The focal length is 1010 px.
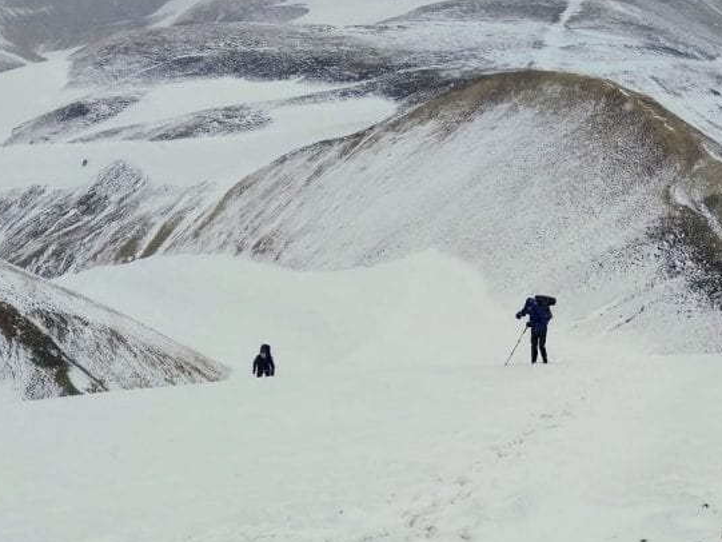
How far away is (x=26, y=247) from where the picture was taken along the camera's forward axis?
7925 cm

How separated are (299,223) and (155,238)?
1478cm

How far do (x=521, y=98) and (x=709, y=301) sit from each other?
22.3 meters

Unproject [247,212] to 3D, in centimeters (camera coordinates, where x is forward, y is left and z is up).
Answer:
(6346, 672, 359)

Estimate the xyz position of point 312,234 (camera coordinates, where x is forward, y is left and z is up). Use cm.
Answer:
(5651, 250, 205)

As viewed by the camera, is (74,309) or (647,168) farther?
(647,168)

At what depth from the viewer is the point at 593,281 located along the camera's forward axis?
44103mm

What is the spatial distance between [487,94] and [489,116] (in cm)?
236

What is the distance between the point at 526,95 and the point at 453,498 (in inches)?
1876

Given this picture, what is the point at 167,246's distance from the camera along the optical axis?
66.6m

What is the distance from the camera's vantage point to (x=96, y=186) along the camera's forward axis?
271 ft

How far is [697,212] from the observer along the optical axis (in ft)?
149

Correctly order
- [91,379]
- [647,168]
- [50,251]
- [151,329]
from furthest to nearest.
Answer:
[50,251]
[647,168]
[151,329]
[91,379]

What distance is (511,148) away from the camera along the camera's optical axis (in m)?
55.1

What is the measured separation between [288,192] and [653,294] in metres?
27.2

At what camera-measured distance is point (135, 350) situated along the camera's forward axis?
114 feet

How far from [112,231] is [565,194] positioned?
3665 cm

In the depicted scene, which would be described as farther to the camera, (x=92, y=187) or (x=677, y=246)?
(x=92, y=187)

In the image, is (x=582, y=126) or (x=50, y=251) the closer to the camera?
(x=582, y=126)

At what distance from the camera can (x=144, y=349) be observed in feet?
115

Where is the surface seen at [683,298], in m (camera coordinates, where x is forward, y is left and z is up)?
(40.57, -13.43, -1.15)

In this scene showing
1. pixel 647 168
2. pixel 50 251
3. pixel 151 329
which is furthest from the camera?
pixel 50 251

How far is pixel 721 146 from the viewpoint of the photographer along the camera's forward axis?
59033mm
